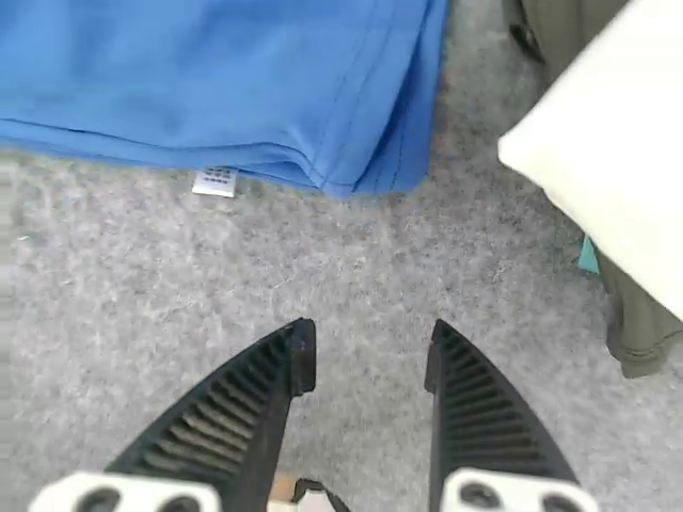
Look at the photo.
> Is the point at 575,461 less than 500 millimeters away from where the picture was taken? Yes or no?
yes
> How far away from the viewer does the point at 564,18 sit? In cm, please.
approximately 14.2 centimeters
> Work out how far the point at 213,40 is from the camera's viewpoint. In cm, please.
approximately 16.7 centimeters
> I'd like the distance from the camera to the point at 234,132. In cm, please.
approximately 16.7 centimeters
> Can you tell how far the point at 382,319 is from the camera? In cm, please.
approximately 21.2 centimeters
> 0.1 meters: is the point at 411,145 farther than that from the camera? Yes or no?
yes
